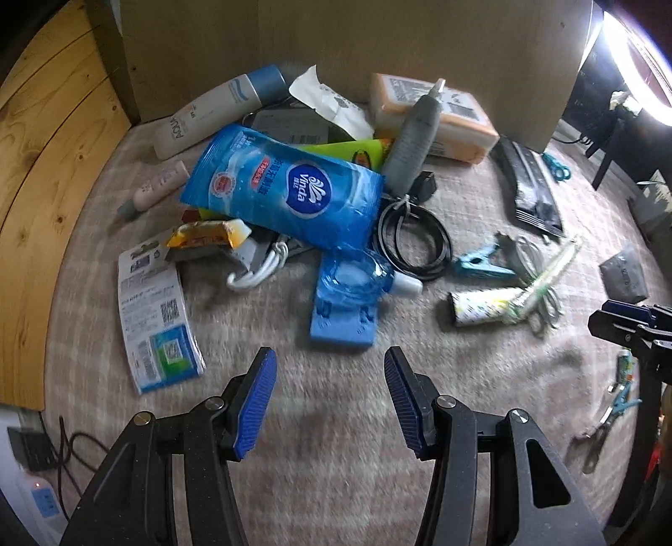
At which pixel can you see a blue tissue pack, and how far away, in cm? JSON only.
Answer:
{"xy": [290, 189], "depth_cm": 14.4}

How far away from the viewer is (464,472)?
0.044m

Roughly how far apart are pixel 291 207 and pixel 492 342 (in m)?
0.158

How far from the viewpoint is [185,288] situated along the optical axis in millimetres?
153

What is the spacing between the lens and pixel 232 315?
149 mm

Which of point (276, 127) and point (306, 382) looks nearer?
point (306, 382)

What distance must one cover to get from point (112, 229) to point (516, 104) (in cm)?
43.7

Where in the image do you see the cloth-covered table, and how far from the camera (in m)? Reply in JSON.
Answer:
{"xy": [336, 441], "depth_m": 0.126}

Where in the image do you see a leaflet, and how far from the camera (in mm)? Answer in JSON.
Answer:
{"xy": [158, 319], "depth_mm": 139}

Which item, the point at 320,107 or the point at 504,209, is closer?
the point at 320,107

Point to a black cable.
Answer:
(414, 244)

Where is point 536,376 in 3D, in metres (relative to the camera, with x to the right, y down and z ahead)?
(0.155, 0.071, 0.139)

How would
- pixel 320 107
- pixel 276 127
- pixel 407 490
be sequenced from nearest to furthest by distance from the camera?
pixel 407 490 → pixel 320 107 → pixel 276 127

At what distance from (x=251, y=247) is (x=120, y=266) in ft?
0.388

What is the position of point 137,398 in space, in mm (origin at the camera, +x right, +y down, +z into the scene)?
(-132, 78, 125)

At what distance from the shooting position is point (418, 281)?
0.150 m

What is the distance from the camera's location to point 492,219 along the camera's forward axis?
184mm

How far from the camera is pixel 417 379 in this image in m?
0.089

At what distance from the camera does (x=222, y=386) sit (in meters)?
0.134

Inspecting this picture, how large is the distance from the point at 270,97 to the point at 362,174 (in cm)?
13.8

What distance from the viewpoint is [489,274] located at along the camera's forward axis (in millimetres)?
160
